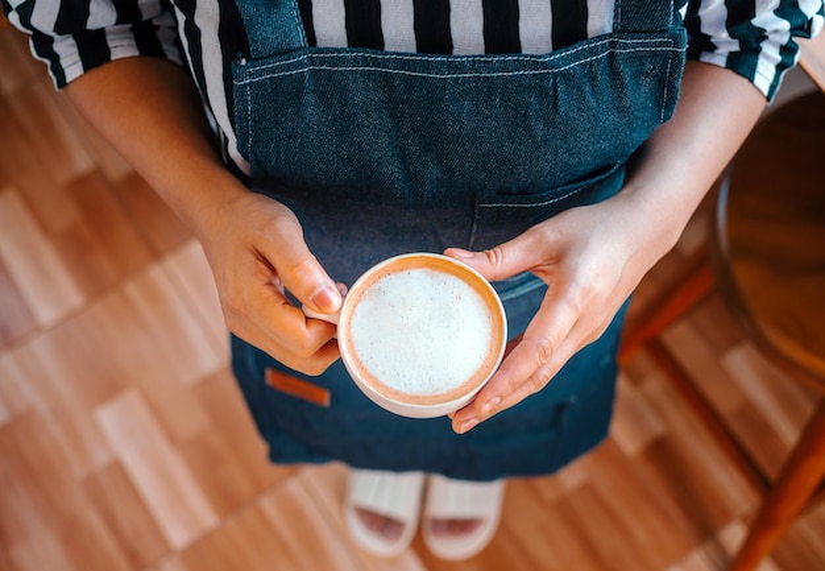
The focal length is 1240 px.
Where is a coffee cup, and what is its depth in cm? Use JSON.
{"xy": [421, 332], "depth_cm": 70.7}
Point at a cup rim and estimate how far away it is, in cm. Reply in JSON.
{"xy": [425, 400], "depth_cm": 70.1}
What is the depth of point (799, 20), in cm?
80.1
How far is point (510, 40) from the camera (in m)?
0.76
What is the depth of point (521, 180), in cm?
79.8
